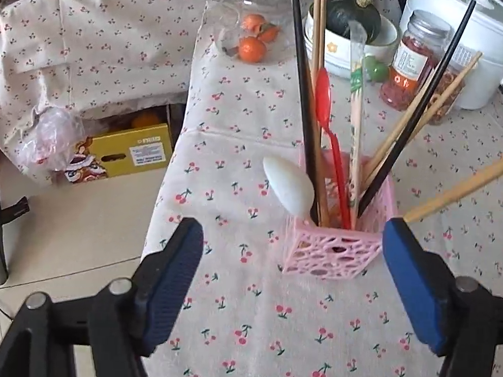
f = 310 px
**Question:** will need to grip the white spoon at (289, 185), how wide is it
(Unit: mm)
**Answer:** Around 24 mm, I'd say.

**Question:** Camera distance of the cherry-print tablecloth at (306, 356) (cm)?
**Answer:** 21.8 cm, roughly.

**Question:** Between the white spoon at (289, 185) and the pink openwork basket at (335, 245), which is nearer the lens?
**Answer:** Closer: the white spoon

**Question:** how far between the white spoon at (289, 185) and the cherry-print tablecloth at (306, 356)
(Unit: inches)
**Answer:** 6.2 in or so.

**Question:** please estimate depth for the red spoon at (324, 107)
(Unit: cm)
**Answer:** Approximately 21.1 cm.

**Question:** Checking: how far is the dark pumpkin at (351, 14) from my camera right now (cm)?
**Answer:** The camera is 43.2 cm from the dark pumpkin at (351, 14).

